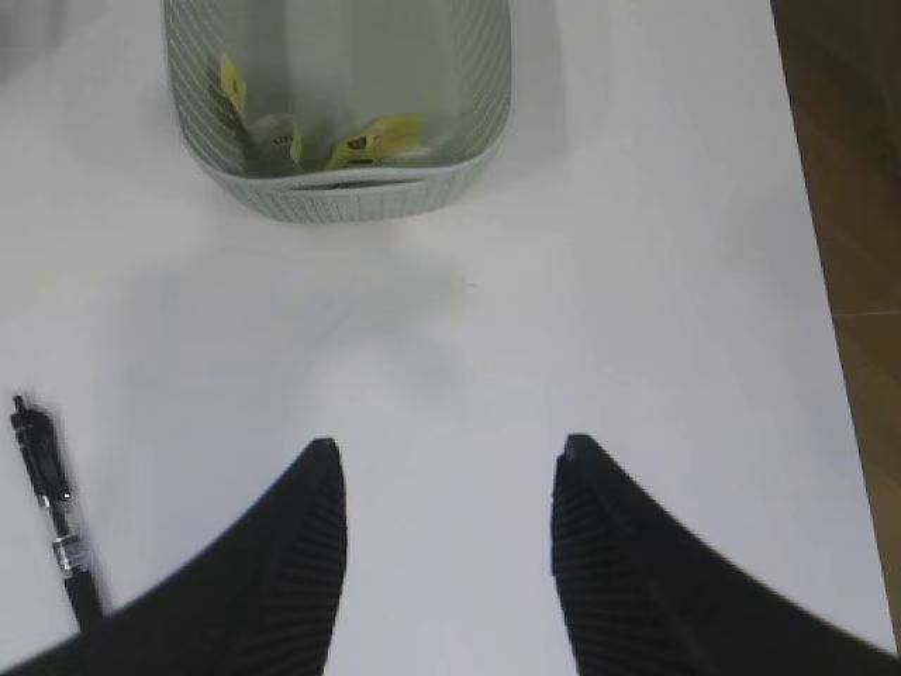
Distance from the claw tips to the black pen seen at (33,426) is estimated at 0.304 m.
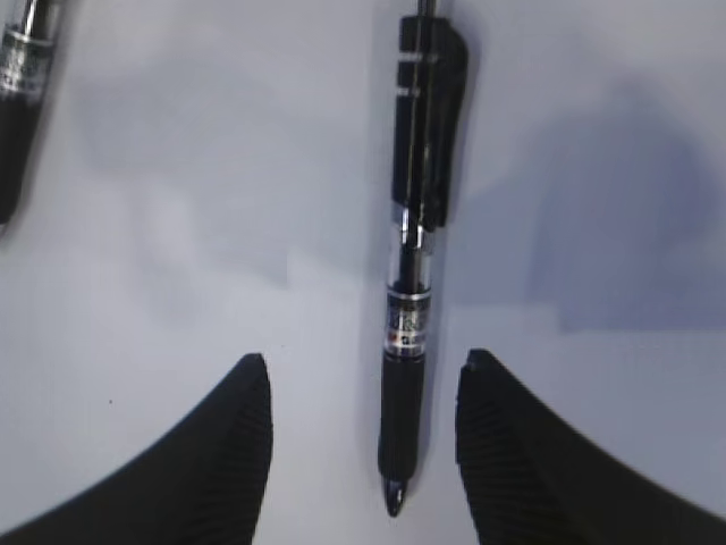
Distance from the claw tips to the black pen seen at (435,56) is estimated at 0.071 m.
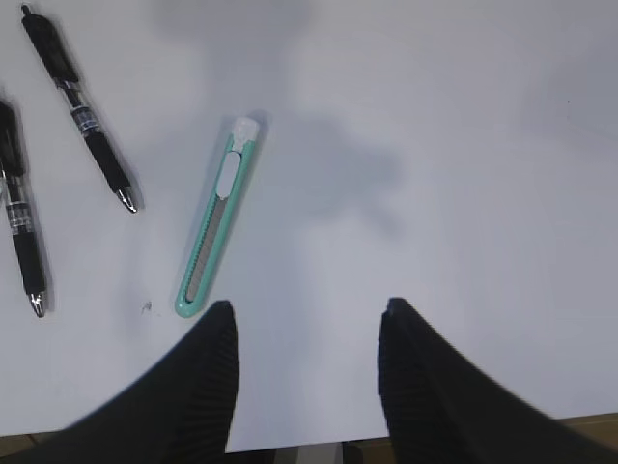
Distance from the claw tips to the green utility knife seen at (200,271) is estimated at 0.183 m.
